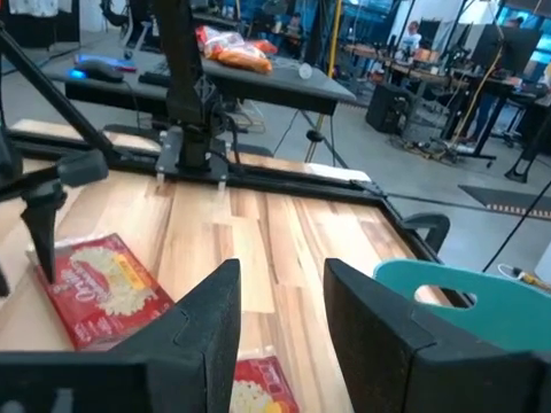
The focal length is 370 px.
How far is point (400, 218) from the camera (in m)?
0.674
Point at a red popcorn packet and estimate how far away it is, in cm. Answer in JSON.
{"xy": [107, 296], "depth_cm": 36.8}
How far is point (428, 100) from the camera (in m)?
4.407
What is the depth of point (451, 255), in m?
2.276
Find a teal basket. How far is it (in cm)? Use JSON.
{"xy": [518, 317], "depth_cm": 33.8}
